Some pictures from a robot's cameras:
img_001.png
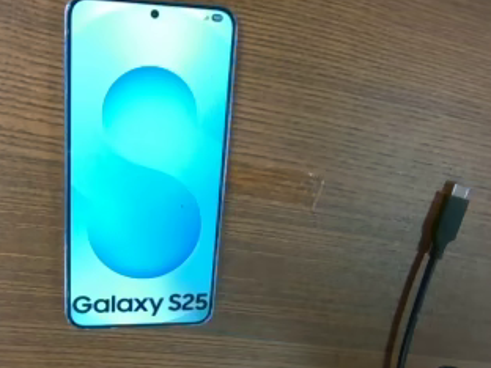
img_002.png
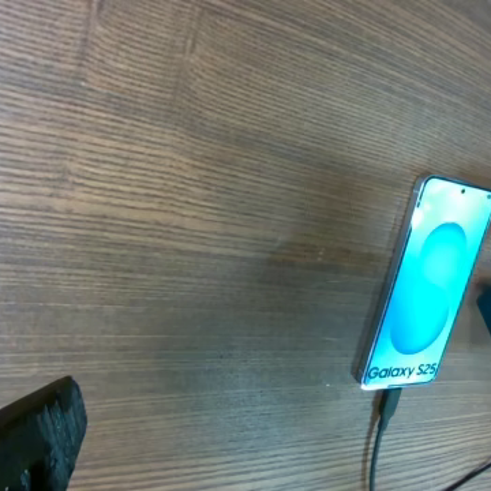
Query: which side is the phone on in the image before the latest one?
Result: left
